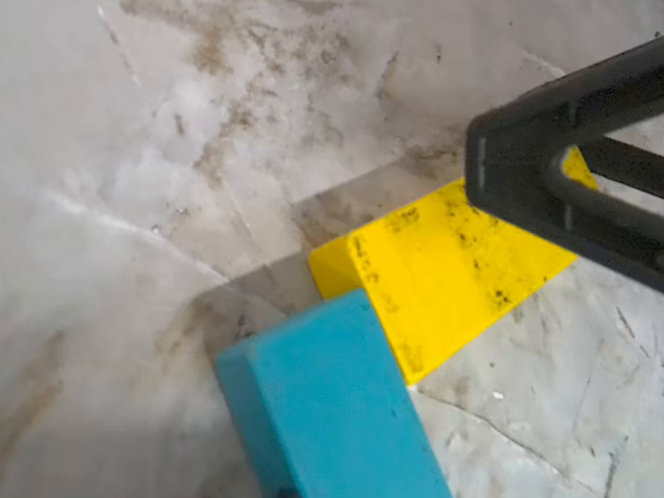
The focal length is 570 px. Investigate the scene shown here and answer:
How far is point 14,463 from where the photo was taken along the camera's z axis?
0.262 feet

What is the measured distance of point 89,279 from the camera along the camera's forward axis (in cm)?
9.2

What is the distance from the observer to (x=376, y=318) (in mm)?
103

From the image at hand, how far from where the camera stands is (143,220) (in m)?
0.100

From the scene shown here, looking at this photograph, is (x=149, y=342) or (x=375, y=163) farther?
(x=375, y=163)

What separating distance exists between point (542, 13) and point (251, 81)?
12.6cm

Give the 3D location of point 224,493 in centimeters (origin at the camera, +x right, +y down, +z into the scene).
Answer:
(-1.9, 3.9, 9.9)

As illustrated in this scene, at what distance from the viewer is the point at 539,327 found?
159mm

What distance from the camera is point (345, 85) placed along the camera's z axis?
0.139 metres

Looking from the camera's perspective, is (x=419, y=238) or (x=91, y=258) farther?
(x=419, y=238)

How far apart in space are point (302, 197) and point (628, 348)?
0.363 ft

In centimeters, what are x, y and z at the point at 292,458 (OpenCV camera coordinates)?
(-0.7, 2.9, 8.7)

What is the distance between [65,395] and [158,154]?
4.4 cm

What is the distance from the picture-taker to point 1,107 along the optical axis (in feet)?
0.291

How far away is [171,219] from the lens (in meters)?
0.104

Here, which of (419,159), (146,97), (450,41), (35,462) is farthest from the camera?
(450,41)

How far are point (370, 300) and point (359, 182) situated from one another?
3.6cm

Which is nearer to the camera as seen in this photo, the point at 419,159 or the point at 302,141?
the point at 302,141

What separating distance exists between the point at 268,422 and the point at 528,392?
8.4 cm

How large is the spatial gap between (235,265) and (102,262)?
2.6 cm

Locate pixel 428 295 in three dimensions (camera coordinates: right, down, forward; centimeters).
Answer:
(1.8, 0.8, 11.7)

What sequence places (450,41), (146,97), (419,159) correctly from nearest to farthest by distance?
1. (146,97)
2. (419,159)
3. (450,41)

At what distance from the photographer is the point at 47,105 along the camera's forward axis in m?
0.094
